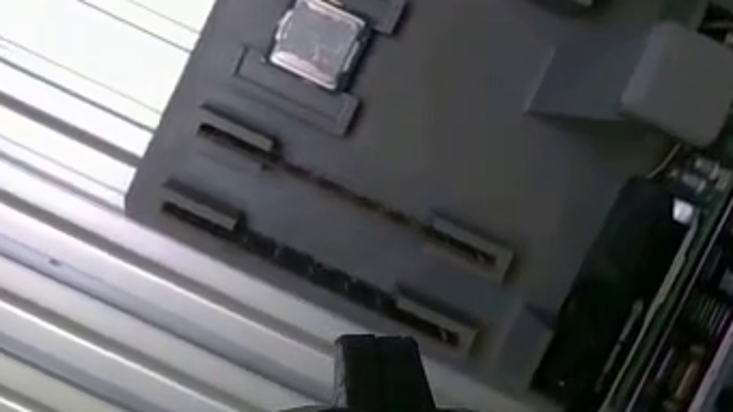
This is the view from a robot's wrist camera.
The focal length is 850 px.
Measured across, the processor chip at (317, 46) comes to 1.4 inches.
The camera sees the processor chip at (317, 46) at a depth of 14.1 inches.
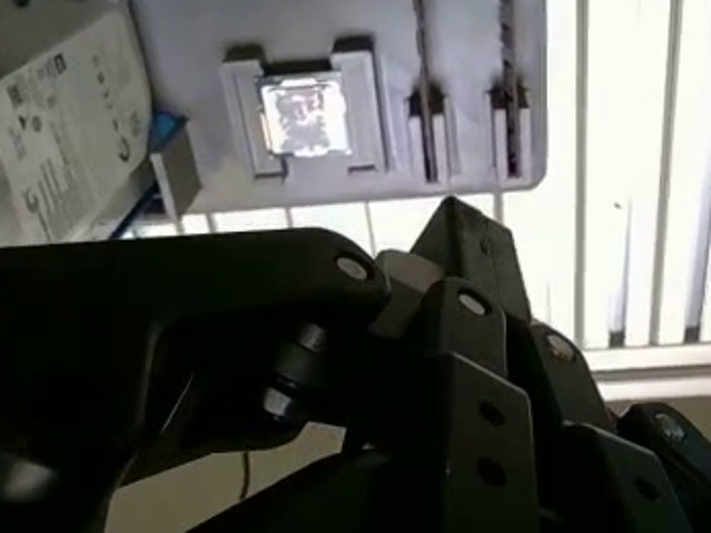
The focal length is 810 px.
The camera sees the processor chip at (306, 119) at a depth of 13.7 inches.
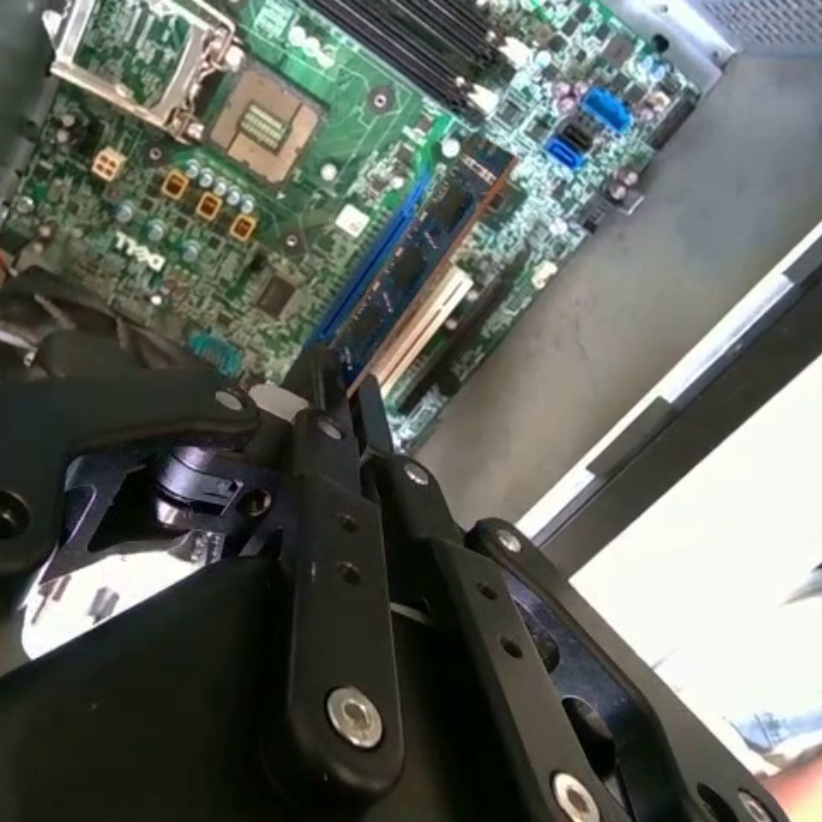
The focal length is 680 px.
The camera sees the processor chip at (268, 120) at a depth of 12.1 inches.
